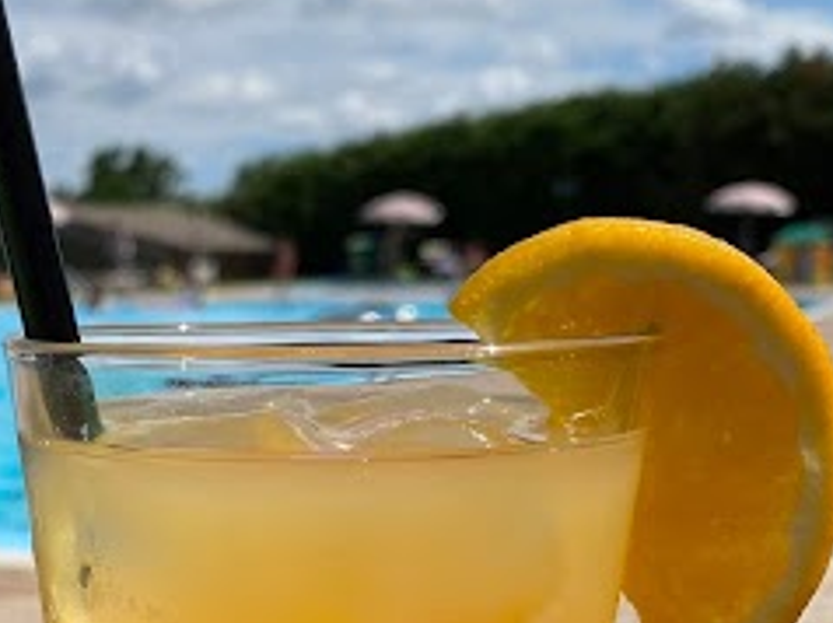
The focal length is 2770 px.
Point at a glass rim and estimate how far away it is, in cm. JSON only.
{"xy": [316, 341], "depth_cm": 35.2}
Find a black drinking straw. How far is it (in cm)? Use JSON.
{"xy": [19, 190], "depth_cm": 40.6}
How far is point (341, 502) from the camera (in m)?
0.364
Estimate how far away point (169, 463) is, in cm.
36.7
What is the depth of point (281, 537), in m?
0.366
